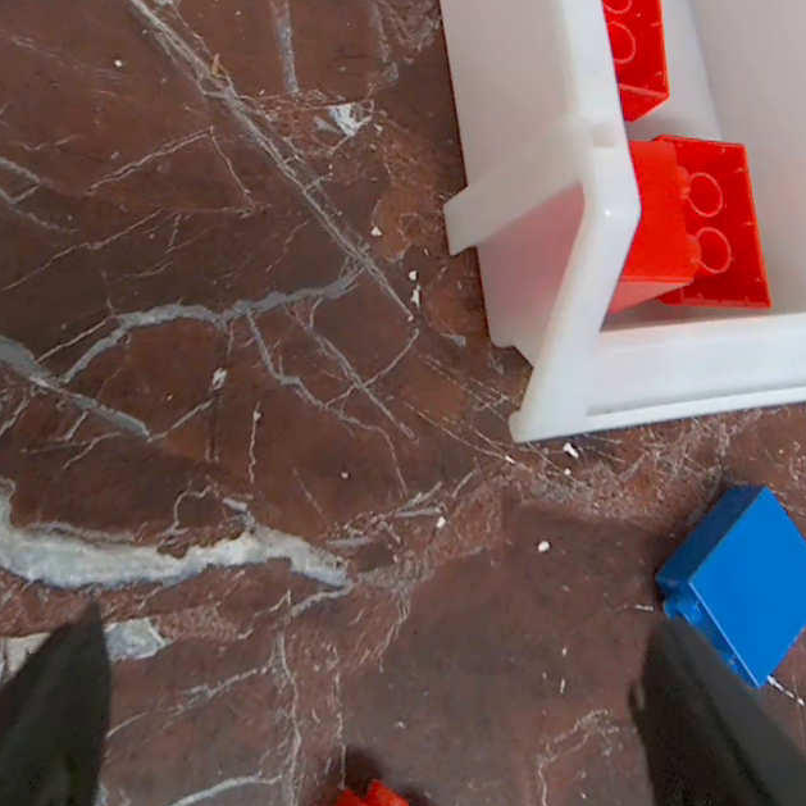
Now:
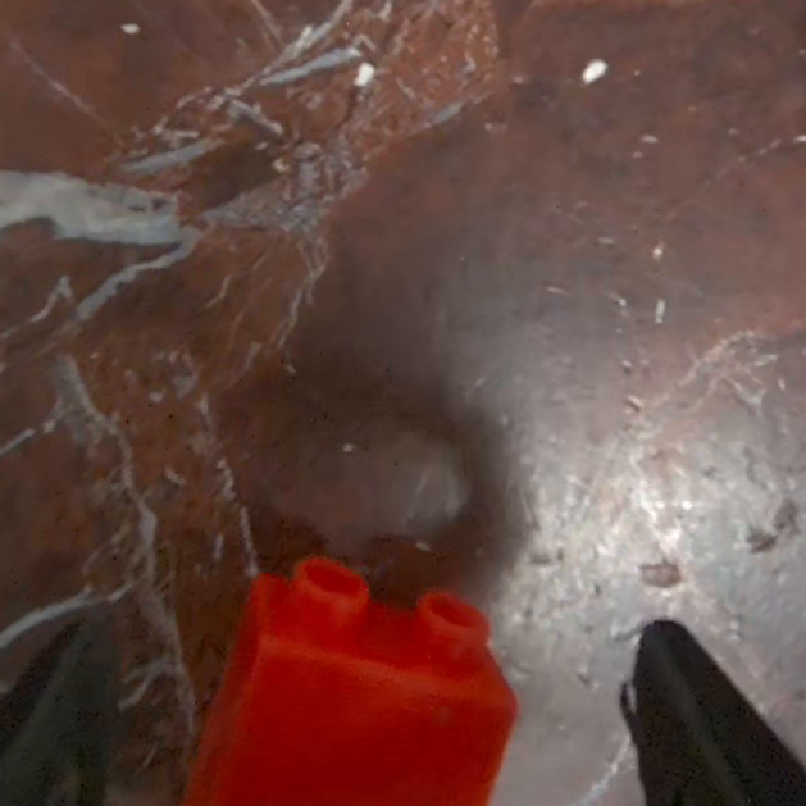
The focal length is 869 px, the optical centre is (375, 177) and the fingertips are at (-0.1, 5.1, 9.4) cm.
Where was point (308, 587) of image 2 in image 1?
[377, 794]
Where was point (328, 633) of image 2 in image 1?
out of view
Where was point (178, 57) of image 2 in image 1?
[362, 493]
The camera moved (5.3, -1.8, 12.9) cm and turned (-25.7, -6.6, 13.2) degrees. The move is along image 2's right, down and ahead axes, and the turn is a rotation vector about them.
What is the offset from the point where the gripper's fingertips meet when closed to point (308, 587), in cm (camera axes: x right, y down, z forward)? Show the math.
Same point in image 1: (377, 794)
Lens distortion: small, but non-square pixels can throw off triangulation
Depth ≈ 10.1 cm
Right of the camera ≈ -0.8 cm
Down from the camera ≈ 4.5 cm
From the fingertips = (right, down, depth) − fingertips = (-0.8, 4.5, 10.1) − (-0.1, 5.1, 9.4) = (-0.7, -0.6, 0.7) cm
Between the fingers? maybe
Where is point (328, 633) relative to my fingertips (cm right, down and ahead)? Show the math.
Same point in image 1: out of view, so can't triangulate
Depth ≈ 9.9 cm
Right of the camera ≈ -0.5 cm
Down from the camera ≈ 4.9 cm
From the fingertips = (right, down, depth) − fingertips = (-0.5, 4.9, 9.9) − (-0.1, 5.1, 9.4) = (-0.4, -0.2, 0.5) cm
Between the fingers? maybe
